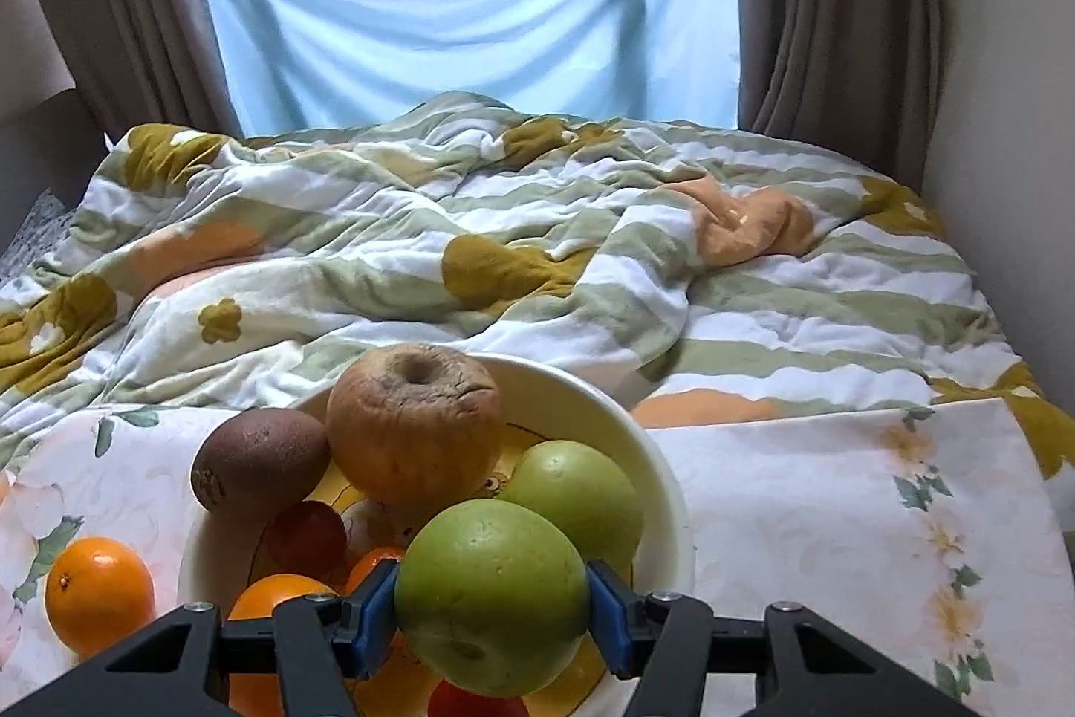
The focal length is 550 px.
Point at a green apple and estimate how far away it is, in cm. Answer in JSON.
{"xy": [490, 591], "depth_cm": 11.0}
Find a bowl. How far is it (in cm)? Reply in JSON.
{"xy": [544, 403], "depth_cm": 24.3}
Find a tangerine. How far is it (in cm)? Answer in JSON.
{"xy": [99, 594], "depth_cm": 18.7}
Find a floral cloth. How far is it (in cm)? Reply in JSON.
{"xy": [911, 527], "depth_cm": 20.0}
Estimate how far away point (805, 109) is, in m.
0.900
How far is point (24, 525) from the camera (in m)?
0.268
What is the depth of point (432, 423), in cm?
19.3
